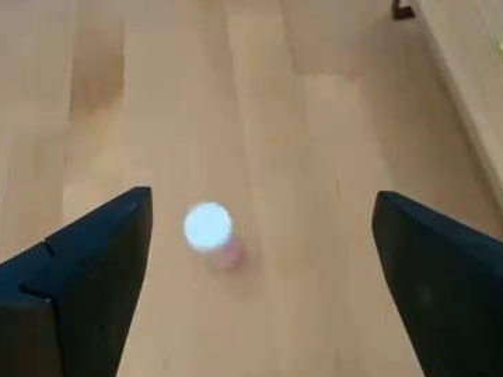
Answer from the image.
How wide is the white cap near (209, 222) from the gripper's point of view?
About 2.6 cm.

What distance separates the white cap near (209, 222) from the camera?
About 24.9 cm.

